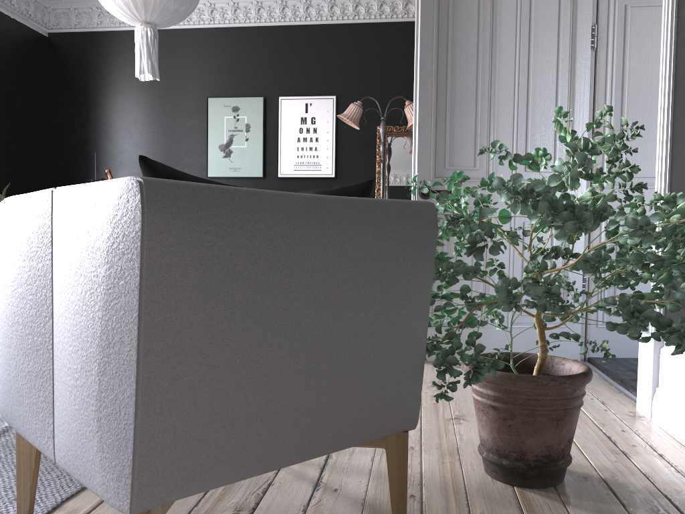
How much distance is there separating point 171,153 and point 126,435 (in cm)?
765

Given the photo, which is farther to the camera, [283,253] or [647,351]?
[647,351]

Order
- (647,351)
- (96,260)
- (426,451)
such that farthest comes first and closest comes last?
1. (647,351)
2. (426,451)
3. (96,260)

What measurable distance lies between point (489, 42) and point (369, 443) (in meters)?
2.78

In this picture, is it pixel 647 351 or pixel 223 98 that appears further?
pixel 223 98

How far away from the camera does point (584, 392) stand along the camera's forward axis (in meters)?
1.74

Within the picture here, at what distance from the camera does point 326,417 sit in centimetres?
119

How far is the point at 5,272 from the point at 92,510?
0.67 m

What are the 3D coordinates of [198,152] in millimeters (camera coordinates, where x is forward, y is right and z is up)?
(8055, -1958, 1574)

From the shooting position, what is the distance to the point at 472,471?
184 centimetres

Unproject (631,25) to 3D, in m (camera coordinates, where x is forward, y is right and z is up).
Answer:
(3.55, 1.73, 1.45)

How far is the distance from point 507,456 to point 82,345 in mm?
1234

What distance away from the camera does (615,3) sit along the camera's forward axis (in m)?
3.53

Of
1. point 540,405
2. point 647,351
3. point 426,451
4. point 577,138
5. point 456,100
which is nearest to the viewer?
point 540,405

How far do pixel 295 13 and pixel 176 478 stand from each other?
7.71 metres

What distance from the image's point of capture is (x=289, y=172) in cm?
785

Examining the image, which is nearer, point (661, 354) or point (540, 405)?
point (540, 405)

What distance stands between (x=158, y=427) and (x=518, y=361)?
1.35 meters

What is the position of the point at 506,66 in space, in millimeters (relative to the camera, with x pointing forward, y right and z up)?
(3445, 950, 1174)

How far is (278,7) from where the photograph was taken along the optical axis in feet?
25.4

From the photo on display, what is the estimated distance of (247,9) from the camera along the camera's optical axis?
781cm

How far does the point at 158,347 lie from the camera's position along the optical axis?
938mm

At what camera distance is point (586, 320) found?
364cm
